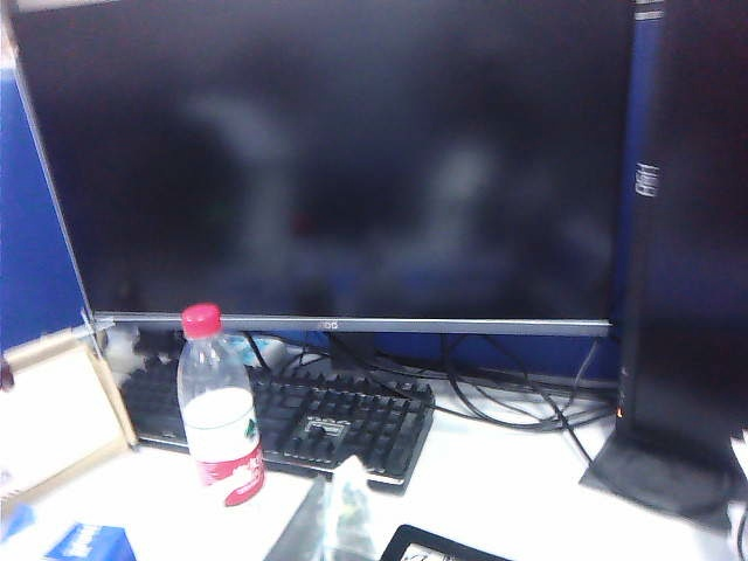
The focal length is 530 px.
What's the real length of the red-capped bottle at (216, 403), longest dimension?
around 19.5 cm
What is the distance between the camera and the keyboard at (320, 417)?
around 61.7 cm
